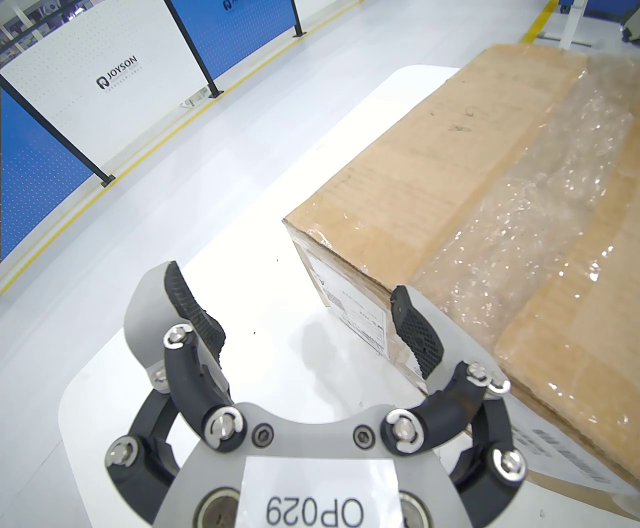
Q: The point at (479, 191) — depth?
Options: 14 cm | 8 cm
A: 14 cm
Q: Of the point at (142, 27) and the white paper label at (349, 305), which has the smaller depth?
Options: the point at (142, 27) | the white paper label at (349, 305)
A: the white paper label at (349, 305)
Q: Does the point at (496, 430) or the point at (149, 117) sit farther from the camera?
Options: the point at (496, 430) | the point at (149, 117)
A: the point at (149, 117)
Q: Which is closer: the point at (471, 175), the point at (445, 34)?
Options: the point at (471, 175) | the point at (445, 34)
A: the point at (471, 175)
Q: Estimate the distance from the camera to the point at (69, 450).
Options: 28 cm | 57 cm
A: 28 cm
